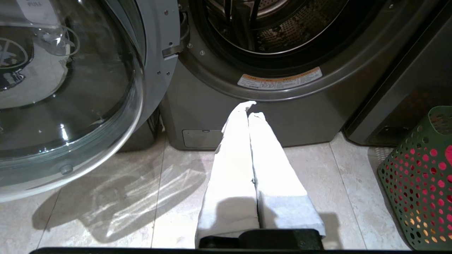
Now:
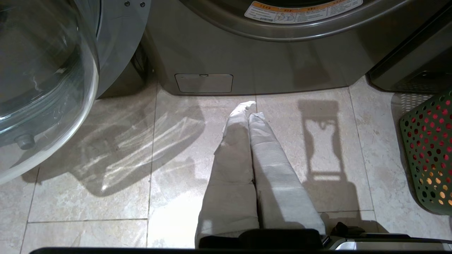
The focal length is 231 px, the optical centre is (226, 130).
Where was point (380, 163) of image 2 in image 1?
[367, 208]
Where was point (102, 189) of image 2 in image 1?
[107, 235]
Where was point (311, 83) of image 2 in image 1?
[296, 138]
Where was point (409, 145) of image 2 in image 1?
[389, 190]
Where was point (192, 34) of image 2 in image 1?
[198, 97]
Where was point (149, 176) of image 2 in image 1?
[153, 222]
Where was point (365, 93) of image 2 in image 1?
[344, 147]
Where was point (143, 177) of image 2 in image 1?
[147, 223]
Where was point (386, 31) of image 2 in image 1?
[344, 94]
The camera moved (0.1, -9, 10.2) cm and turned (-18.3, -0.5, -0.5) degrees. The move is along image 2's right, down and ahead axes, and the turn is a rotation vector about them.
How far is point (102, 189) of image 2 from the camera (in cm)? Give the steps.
Match in image 1: (107, 235)
Lens distortion: small
Without the rotation = (107, 235) rotated by (18.3, 0.5, 0.5) degrees = (119, 154)
Parallax in y = 154 − 189 = -35 px
Pixels from centre = 154 − 130 = 24 px
Depth = (focal length × move down − pixels from centre × move ahead) ÷ parallax = (231 × (-9) − 24 × 10.2) ÷ (-35) = (-2079 − 244.8) ÷ (-35) = -2323.8 ÷ (-35) = 66.4 cm
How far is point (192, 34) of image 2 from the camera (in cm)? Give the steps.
Match in image 1: (198, 97)
Lens distortion: small
Without the rotation = (198, 97) rotated by (18.3, 0.5, 0.5) degrees = (198, 15)
Parallax in y = 15 − 34 = -19 px
Pixels from centre = 15 − 130 = -115 px
Depth = (focal length × move down − pixels from centre × move ahead) ÷ parallax = (231 × (-9) − (-115) × 10.2) ÷ (-19) = (-2079 − (-1173)) ÷ (-19) = -906 ÷ (-19) = 47.7 cm
